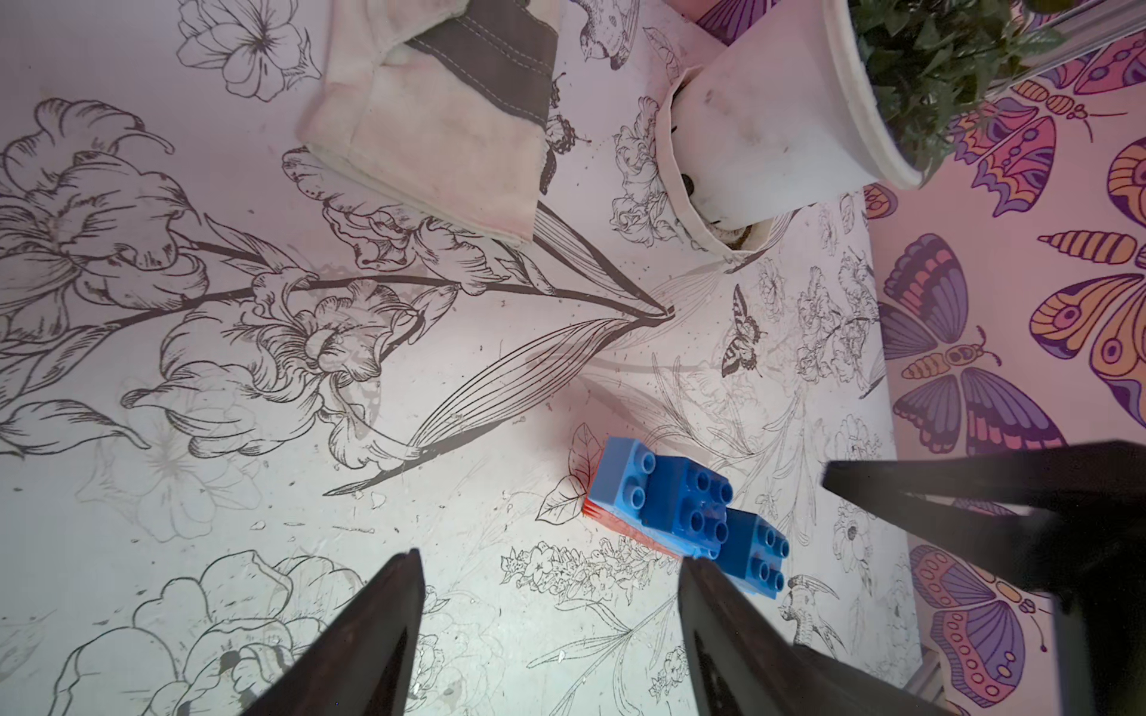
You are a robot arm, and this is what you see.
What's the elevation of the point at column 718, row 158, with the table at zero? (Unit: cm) 5 cm
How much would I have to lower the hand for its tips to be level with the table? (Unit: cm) 14 cm
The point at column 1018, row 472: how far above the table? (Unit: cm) 19 cm
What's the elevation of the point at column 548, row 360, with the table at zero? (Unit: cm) 0 cm
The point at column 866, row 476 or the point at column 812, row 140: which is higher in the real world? the point at column 866, row 476
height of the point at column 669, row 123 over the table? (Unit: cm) 2 cm
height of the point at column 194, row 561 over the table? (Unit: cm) 0 cm
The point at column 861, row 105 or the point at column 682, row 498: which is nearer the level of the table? the point at column 682, row 498
